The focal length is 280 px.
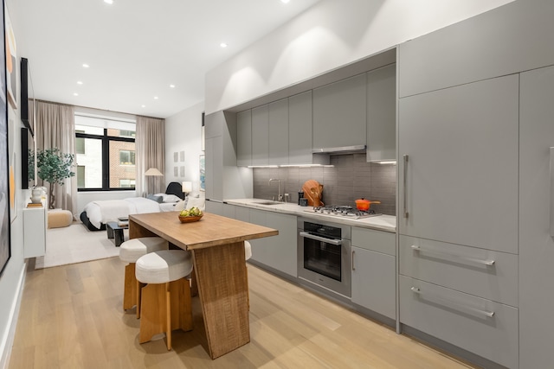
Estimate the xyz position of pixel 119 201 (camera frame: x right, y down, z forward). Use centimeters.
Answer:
(-354, 39, 638)

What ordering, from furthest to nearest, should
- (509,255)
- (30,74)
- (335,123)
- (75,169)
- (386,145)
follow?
(75,169), (30,74), (335,123), (386,145), (509,255)

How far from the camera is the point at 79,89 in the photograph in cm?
617

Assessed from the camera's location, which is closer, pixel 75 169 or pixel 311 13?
pixel 311 13

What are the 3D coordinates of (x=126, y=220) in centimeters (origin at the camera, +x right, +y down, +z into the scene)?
(-275, 67, 521)

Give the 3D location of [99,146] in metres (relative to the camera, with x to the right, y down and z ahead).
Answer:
(-5.23, -1.12, 8.37)

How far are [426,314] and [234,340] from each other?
141 cm

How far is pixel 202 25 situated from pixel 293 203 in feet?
8.39

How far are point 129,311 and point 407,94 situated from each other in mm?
3033

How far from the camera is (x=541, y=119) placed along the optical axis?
158 centimetres

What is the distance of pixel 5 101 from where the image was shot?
5.90ft

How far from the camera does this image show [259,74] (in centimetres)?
373

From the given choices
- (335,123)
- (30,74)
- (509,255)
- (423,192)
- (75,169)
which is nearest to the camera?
(509,255)

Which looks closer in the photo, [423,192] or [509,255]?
[509,255]

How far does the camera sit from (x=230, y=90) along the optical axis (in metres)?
4.25

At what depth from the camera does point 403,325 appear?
2252 mm

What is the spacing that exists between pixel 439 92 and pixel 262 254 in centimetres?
266

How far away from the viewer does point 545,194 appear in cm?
157

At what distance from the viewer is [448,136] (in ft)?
6.44

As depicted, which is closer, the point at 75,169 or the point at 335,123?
the point at 335,123

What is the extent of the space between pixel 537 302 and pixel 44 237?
4.82 metres

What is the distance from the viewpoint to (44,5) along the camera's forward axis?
10.3ft

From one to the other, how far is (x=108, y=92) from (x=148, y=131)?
2.57m
